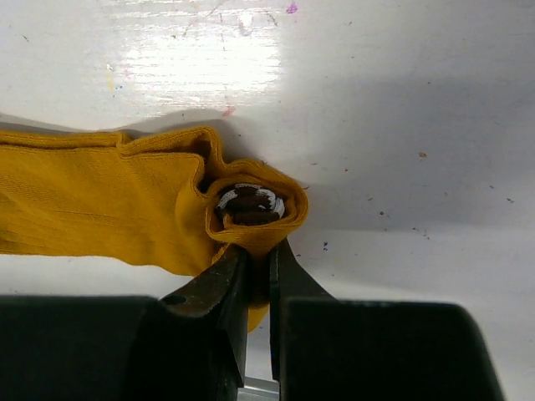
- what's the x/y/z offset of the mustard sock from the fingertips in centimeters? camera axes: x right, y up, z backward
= (-8.0, 1.8, -1.3)
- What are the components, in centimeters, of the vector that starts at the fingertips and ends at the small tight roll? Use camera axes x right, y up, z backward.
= (-0.4, 1.6, 1.4)
